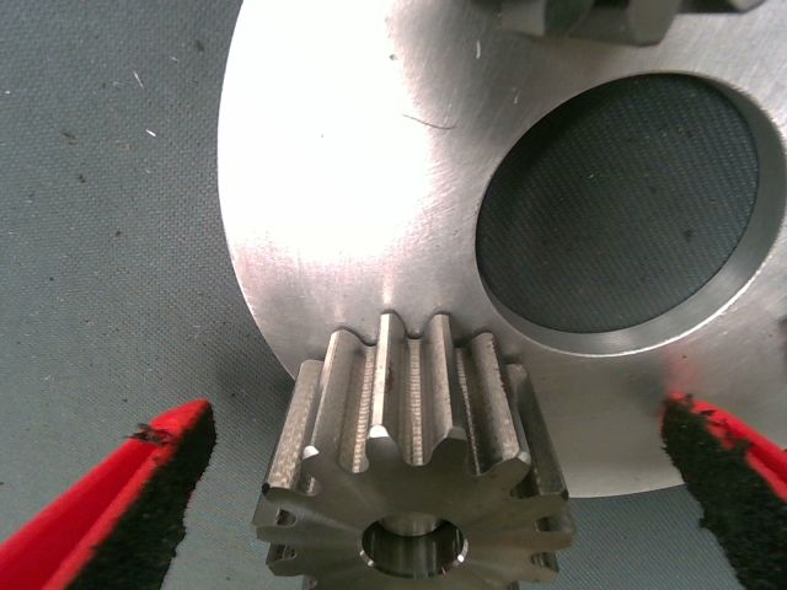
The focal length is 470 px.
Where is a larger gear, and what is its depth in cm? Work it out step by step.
Location: (416, 473)
Edge pixels: (276, 450), (551, 450)
Size in pixels = 551 - 276 = 275 px
Actual size: about 4.3 cm
Distance from the camera = focal length * actual size / size in pixels = 470 * 4.3 / 275 = 7.3 cm
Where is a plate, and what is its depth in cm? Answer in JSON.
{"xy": [357, 184], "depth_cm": 7.5}
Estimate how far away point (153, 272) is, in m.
0.09
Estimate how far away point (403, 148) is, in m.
0.07
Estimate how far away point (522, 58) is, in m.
0.07
